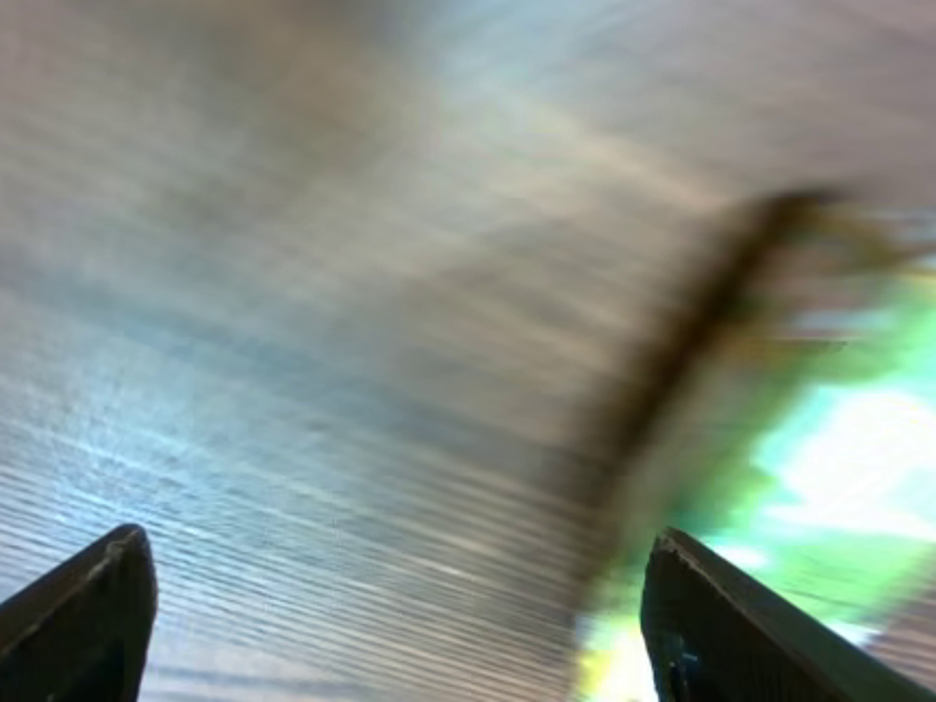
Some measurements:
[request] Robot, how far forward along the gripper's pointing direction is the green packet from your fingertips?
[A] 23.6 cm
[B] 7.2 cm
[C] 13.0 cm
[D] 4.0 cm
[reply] [B]
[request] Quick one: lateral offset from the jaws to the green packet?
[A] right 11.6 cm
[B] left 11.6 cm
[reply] [A]
